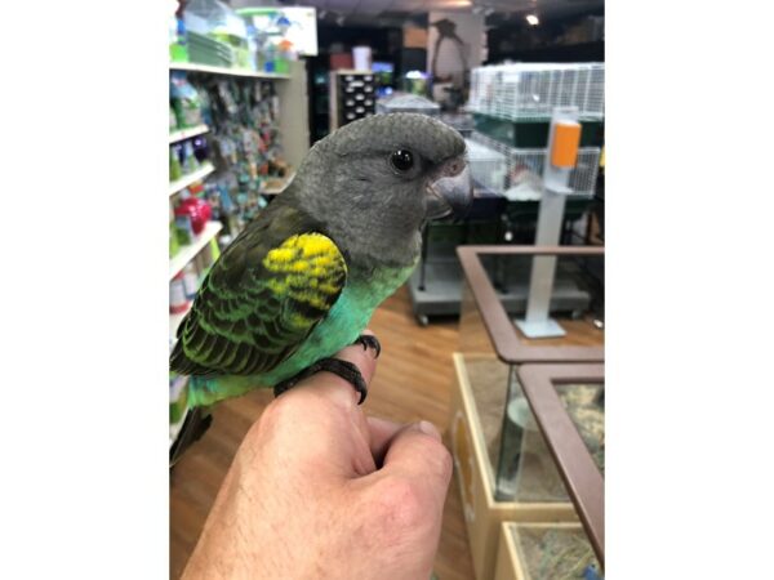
The picture puts the metal pole stand at a depth of 3.32 m.
From one end to the other, the metal pole stand is roughly 1.22 m.
